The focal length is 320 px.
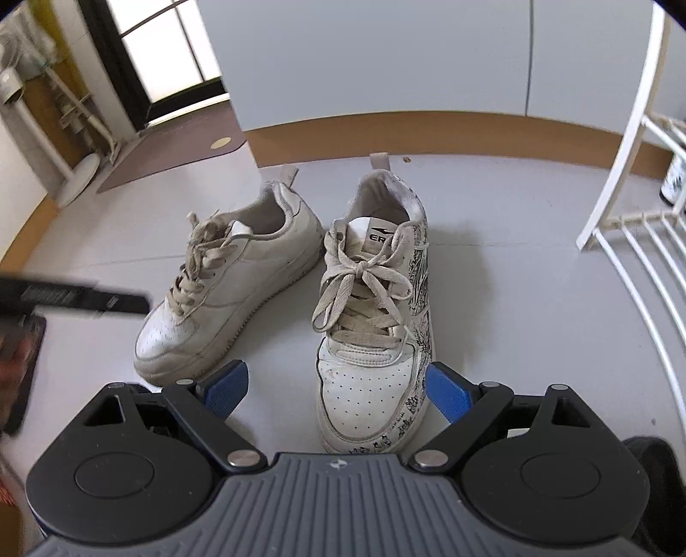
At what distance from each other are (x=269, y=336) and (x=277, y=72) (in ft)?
1.299

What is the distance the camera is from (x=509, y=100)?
1.259ft

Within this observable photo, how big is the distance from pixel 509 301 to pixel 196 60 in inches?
45.14

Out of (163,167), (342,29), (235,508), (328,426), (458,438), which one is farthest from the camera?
(163,167)

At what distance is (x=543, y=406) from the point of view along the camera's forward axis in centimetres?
7.1

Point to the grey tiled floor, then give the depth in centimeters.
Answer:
[515,279], 35.3 centimeters

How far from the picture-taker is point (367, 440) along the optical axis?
0.239 meters

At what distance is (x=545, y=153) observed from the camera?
452 millimetres

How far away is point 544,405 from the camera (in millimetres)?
71

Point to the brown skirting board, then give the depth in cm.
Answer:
[429, 124], 46.2 cm

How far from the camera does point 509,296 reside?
34.2 centimetres

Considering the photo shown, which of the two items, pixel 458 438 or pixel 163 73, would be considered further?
pixel 163 73

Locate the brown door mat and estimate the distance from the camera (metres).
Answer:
[172,154], 0.759 metres

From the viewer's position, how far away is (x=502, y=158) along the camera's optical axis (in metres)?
0.488

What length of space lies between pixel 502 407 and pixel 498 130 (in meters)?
0.527

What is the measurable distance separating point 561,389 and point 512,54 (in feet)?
1.590

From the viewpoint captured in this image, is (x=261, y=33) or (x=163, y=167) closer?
(x=261, y=33)

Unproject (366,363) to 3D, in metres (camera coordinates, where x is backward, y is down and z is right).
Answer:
(-0.263, 0.060, 0.022)

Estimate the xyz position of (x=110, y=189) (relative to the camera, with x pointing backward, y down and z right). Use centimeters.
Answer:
(-75.7, -31.7, -70.4)

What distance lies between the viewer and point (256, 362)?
35.4cm
